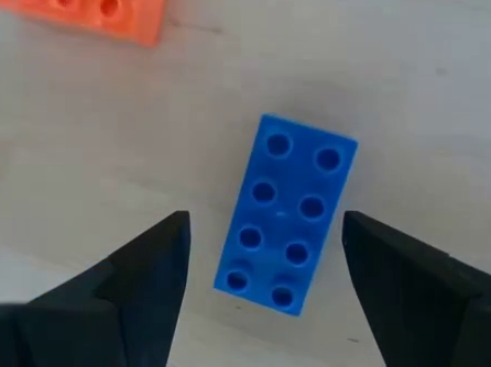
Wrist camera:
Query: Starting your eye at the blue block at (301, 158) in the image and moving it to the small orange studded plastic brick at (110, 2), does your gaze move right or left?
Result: left
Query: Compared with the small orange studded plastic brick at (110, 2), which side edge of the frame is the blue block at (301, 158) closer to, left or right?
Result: right
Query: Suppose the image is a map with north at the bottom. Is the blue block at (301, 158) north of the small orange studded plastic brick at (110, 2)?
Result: yes
